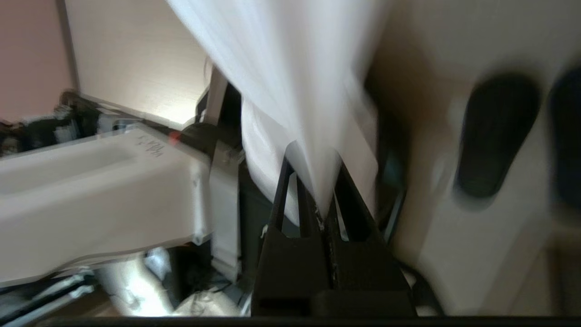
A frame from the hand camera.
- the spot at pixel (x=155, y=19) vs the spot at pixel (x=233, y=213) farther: The spot at pixel (x=155, y=19).
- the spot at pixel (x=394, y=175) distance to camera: 558 millimeters.
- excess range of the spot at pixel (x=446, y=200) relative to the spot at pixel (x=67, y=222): 402 millimeters.
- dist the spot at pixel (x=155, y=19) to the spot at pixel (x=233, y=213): 1191 millimeters.
